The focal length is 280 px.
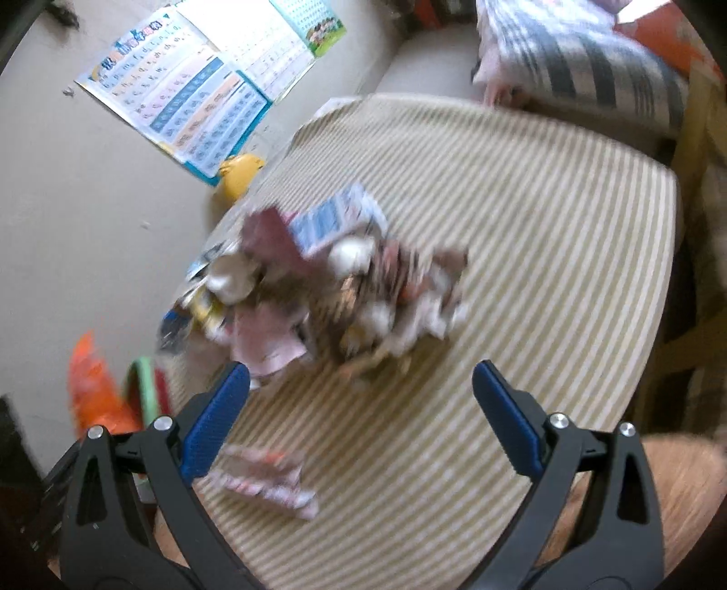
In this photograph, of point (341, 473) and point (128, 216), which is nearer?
point (341, 473)

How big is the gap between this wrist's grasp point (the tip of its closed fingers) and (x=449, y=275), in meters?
0.07

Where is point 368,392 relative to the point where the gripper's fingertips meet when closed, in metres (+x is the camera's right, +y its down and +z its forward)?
(0.004, 0.041, 0.062)

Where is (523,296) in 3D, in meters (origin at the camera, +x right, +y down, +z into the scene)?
(0.107, 0.008, 0.163)

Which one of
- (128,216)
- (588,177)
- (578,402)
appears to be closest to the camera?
(578,402)

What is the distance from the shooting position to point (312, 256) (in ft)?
0.74

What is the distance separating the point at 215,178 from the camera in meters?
0.69

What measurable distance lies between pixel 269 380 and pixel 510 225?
0.22 meters

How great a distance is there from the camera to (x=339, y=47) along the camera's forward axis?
1.01 meters

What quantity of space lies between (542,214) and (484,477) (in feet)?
0.61

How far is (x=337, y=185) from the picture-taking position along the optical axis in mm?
305

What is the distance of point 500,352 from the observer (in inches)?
6.22

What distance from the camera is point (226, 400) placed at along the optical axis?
0.290 feet

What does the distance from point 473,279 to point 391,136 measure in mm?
208

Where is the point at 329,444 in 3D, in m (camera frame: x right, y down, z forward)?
(-0.024, 0.122, 0.187)

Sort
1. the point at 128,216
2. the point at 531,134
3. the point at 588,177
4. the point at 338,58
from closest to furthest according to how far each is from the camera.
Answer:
the point at 588,177
the point at 531,134
the point at 128,216
the point at 338,58

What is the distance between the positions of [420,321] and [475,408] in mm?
72

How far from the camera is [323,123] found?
0.38 m

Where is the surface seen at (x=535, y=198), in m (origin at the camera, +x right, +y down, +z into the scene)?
(0.137, -0.068, 0.183)

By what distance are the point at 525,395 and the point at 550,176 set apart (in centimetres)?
19.2

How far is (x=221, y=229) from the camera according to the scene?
0.42 metres

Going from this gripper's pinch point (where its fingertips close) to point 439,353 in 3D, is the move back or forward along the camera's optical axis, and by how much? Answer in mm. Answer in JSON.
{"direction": "forward", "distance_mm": 49}

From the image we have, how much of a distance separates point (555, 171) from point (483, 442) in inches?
8.47

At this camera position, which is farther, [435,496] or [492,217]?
[492,217]

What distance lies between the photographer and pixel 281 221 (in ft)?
0.58

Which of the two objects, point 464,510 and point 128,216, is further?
point 128,216

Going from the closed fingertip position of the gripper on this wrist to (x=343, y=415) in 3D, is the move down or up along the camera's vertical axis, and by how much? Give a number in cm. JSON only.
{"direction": "down", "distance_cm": 6.1}
